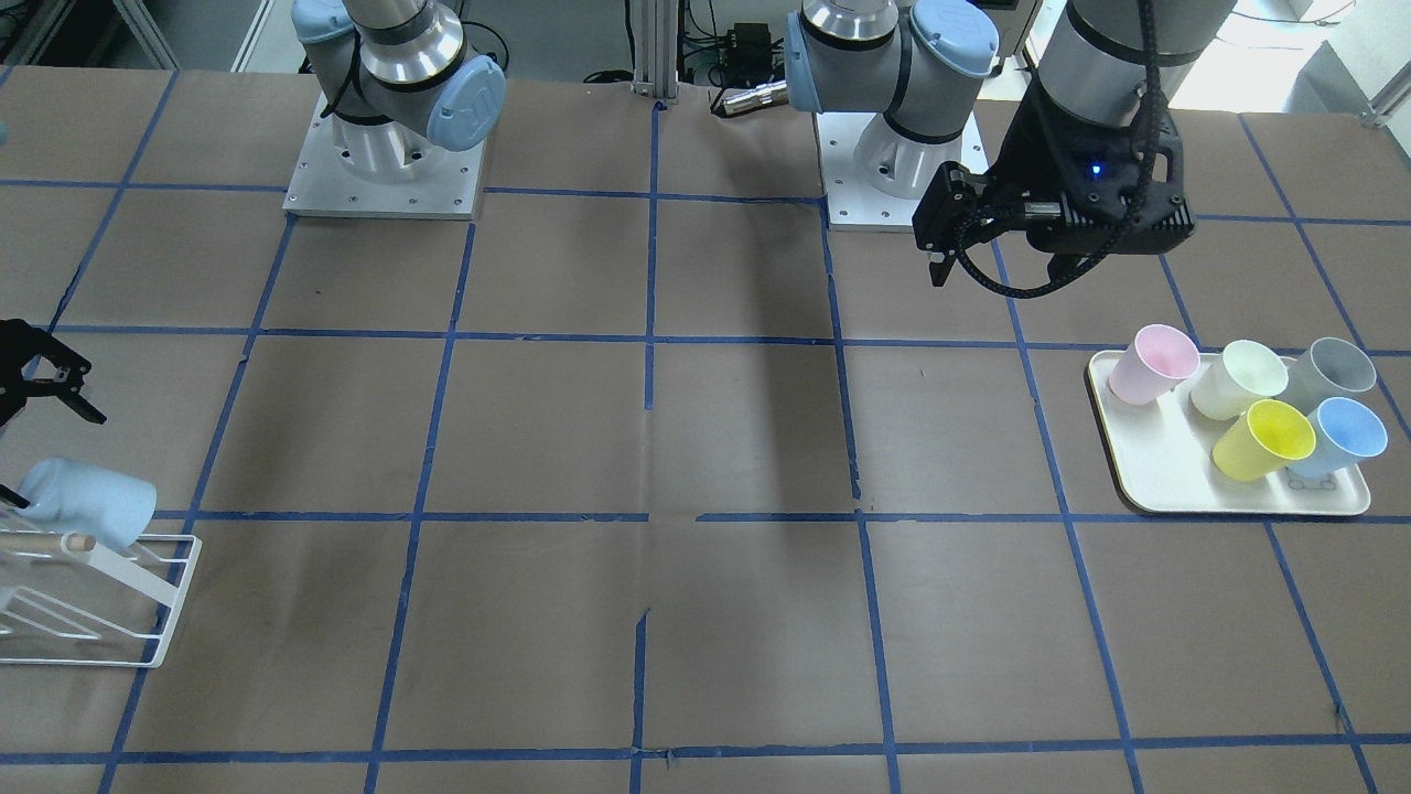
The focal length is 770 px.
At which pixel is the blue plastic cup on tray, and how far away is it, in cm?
(1346, 432), 88.9 cm
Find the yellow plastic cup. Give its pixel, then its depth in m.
(1273, 435), 0.886 m
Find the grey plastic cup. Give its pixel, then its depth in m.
(1334, 366), 0.928 m
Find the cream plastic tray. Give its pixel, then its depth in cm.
(1160, 451), 92.2 cm
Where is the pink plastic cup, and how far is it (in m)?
(1159, 356), 0.939 m
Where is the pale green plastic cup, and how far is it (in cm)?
(1246, 372), 92.6 cm
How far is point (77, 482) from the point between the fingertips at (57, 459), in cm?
2.6
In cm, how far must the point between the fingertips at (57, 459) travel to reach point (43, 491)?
3.1
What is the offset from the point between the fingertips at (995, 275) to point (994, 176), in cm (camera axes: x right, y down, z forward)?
-3.3, -4.9, -8.7
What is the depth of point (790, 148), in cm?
115.4
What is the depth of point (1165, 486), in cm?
90.0
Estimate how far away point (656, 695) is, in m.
0.760
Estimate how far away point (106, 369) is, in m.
0.912
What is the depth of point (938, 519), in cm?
86.8
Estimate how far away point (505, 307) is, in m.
0.987
